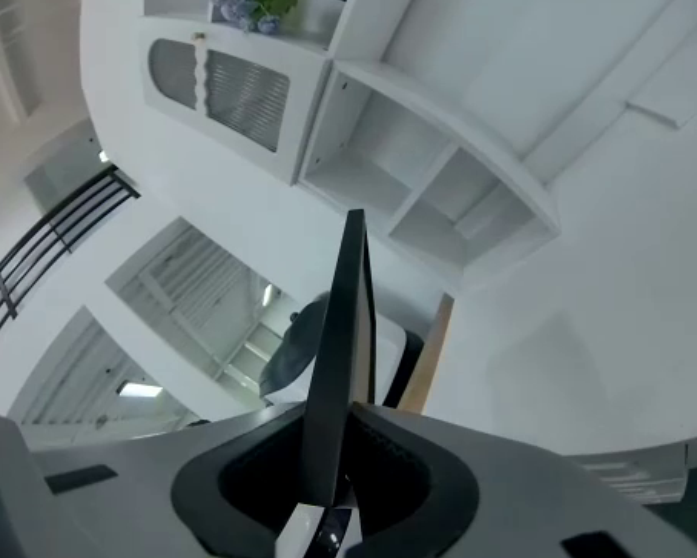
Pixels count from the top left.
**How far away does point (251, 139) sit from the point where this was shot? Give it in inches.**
20 inches

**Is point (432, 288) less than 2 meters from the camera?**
Yes

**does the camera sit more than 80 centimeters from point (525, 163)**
No

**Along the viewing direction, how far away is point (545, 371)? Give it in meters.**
0.24 meters

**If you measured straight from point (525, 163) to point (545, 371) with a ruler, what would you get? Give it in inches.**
19 inches

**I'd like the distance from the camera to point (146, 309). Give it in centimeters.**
189 centimeters

